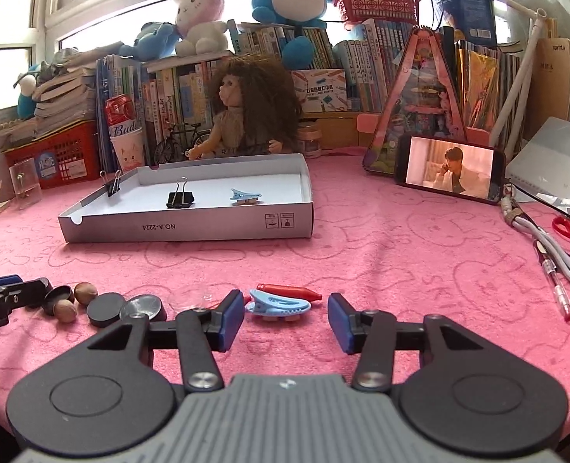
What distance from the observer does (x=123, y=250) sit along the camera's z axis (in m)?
0.269

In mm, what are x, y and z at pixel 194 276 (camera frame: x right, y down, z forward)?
(-75, 38, 230)

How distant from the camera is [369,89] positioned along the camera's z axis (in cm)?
57.7

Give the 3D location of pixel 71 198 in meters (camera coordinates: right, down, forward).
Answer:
(-0.436, -0.065, 0.471)

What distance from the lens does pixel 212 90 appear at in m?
0.546

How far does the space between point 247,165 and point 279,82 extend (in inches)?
6.48

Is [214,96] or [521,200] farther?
[214,96]

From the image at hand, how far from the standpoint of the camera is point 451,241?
25.4 cm

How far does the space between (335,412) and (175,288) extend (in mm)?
196

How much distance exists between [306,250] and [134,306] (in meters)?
0.152

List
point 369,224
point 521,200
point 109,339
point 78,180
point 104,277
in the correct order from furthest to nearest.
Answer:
point 78,180, point 521,200, point 369,224, point 104,277, point 109,339

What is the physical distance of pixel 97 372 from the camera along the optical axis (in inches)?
2.02

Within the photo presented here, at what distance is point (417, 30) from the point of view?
12.65 inches

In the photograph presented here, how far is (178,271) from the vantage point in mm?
237

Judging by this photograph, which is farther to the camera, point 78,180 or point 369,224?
point 78,180

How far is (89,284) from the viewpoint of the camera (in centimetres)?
19.3

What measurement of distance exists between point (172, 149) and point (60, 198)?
288mm

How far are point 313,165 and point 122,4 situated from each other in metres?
0.826

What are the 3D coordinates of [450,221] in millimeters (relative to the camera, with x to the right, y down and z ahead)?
(188, -11, 292)

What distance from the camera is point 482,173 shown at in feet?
1.096

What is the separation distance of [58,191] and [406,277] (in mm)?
761

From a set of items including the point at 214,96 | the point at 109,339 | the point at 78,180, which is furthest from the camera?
the point at 78,180

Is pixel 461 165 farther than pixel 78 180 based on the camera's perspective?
No
